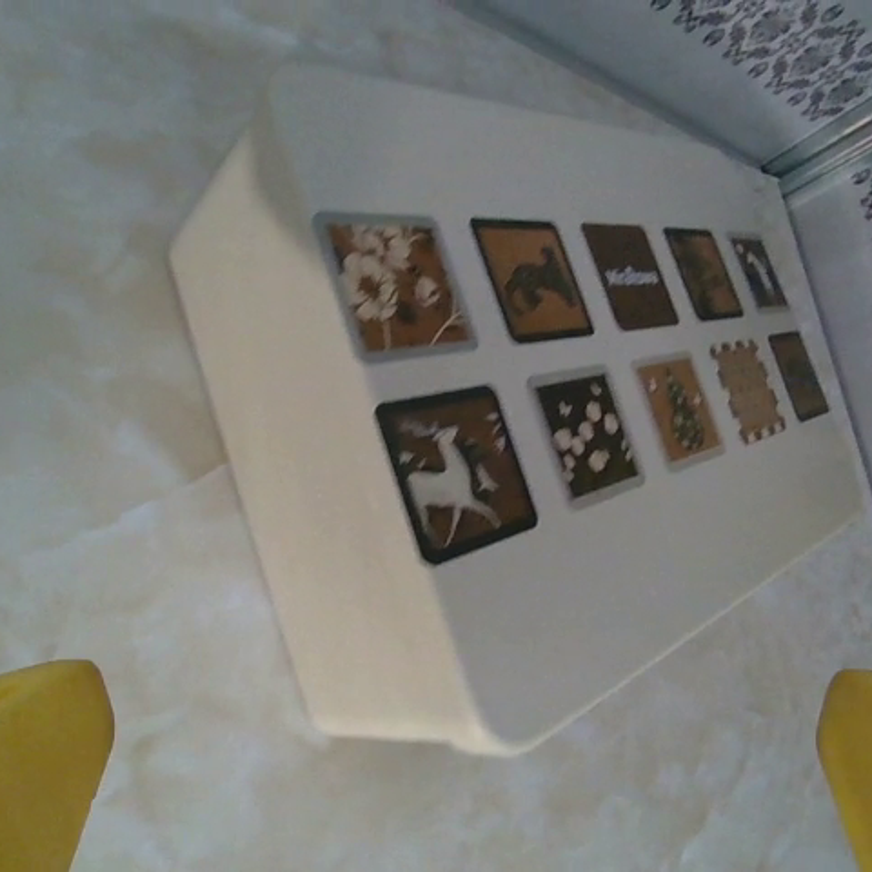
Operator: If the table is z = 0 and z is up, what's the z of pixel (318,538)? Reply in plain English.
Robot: It's 42 millimeters up.
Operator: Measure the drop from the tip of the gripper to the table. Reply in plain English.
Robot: I'd estimate 135 millimeters.
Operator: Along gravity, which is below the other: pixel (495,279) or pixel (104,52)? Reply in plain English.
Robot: Pixel (104,52) is lower.
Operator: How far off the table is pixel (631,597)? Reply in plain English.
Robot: It's 85 millimeters up.
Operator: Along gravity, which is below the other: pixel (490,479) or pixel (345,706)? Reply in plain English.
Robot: Pixel (345,706) is lower.
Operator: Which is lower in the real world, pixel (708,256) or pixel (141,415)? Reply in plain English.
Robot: Pixel (141,415) is lower.
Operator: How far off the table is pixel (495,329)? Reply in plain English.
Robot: Its height is 85 millimeters.
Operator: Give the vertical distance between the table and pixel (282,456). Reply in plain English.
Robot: Its height is 37 millimeters.
